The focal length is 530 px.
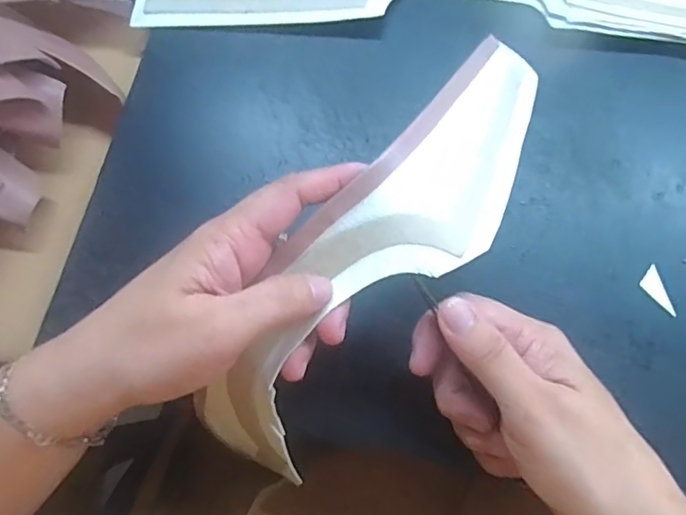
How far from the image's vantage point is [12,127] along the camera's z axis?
0.318 m

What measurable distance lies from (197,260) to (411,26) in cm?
23.1

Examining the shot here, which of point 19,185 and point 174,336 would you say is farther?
point 19,185

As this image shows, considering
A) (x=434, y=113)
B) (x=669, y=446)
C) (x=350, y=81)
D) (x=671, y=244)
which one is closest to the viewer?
(x=434, y=113)

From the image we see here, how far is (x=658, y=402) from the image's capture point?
287 mm

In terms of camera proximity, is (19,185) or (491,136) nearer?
(491,136)

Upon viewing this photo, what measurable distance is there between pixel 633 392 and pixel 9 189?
0.383m

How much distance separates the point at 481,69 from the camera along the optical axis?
29.8 cm

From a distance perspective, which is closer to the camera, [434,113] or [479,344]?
[479,344]

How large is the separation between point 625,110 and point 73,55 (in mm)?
378

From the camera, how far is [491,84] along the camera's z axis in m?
0.299

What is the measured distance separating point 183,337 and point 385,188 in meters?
0.105

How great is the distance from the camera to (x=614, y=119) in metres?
0.331

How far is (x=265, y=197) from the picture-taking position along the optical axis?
0.737ft

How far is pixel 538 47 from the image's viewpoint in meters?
0.338

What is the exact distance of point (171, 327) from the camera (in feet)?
0.665

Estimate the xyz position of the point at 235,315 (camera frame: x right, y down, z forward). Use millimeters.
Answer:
(-41, 22, 205)

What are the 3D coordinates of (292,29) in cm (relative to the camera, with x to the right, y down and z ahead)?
(-3.3, -15.1, 35.4)

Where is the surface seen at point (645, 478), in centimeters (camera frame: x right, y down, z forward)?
(11.7, 8.5, 20.7)

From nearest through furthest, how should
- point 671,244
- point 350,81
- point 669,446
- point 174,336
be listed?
point 174,336 → point 669,446 → point 671,244 → point 350,81

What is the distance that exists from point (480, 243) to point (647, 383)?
130mm

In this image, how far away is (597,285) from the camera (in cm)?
30.9

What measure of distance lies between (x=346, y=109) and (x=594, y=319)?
19.6cm
